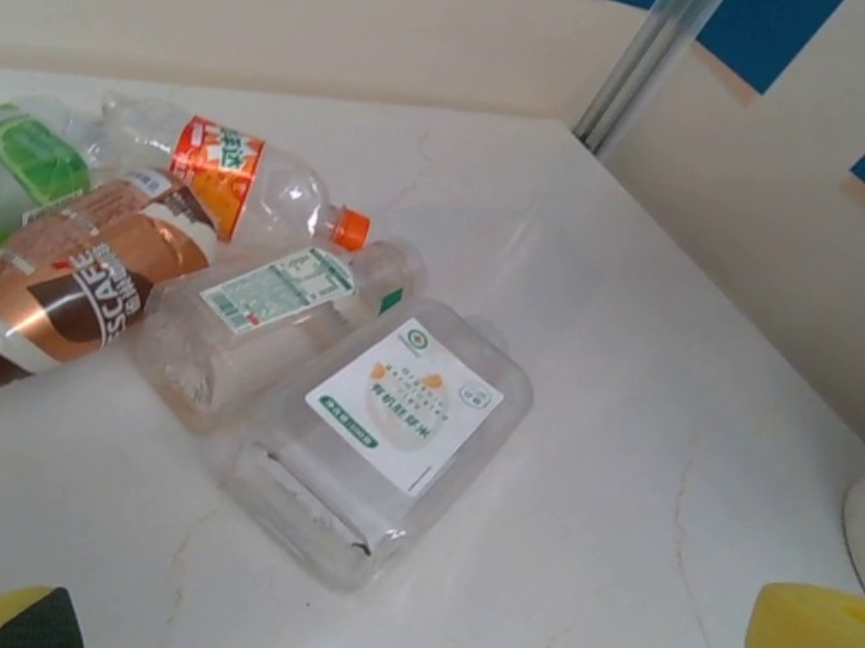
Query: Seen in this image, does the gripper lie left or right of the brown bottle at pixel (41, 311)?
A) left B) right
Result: B)
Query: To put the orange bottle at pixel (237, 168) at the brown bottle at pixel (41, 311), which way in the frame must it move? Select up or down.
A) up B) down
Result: B)
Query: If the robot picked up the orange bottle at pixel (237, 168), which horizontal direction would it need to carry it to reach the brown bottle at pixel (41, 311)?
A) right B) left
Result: B)
